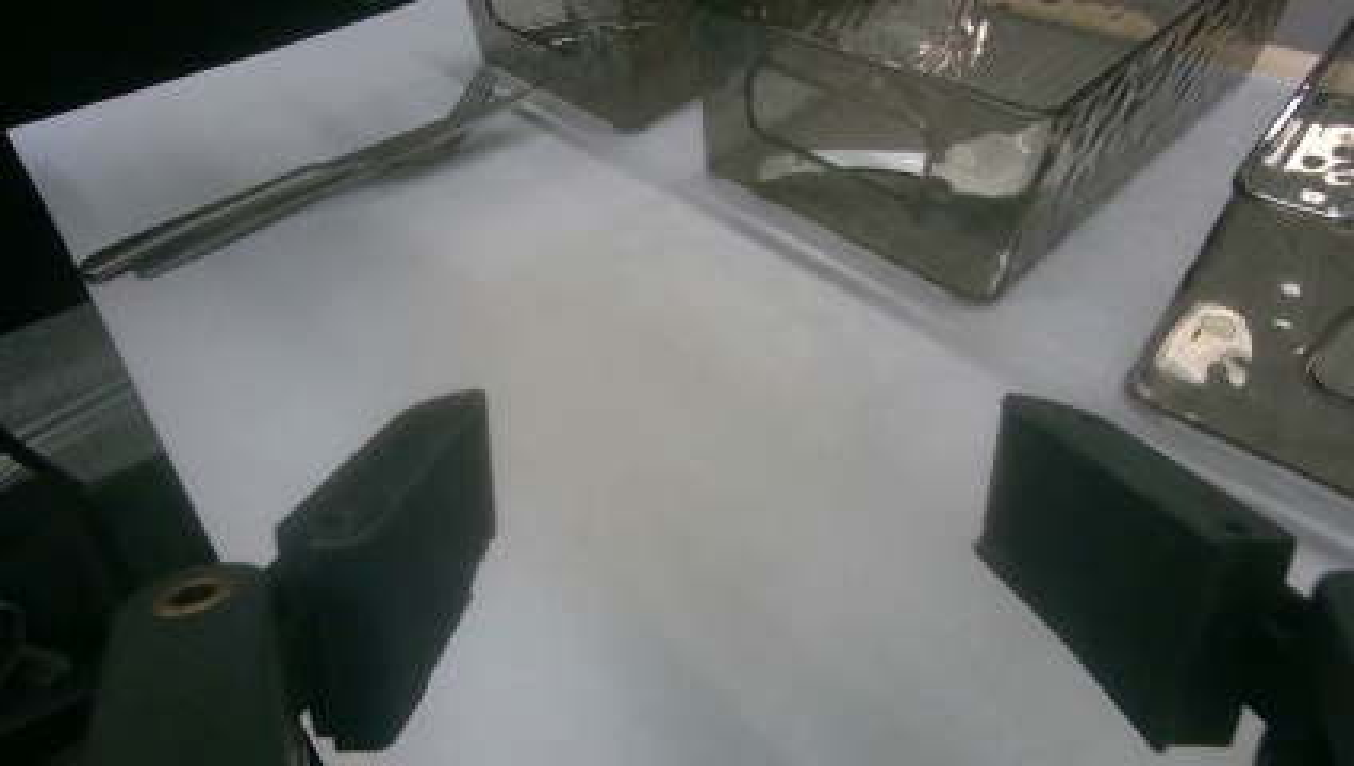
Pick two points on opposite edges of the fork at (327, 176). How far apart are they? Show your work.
Real size ~ 20.1 cm
Edges: (109, 280), (487, 100)
Size in the image = sqrt((487 - 109)**2 + (280 - 100)**2) = 419 px
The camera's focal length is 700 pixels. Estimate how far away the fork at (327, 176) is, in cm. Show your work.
Depth = focal length * real size / size in the image = 700 * 20.1 / 419 = 33.6 cm
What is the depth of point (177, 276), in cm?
30.4
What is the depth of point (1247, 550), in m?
0.07
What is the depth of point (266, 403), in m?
0.25
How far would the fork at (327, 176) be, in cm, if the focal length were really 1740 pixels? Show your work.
Depth = focal length * real size / size in the image = 1740 * 20.1 / 419 = 83.5 cm
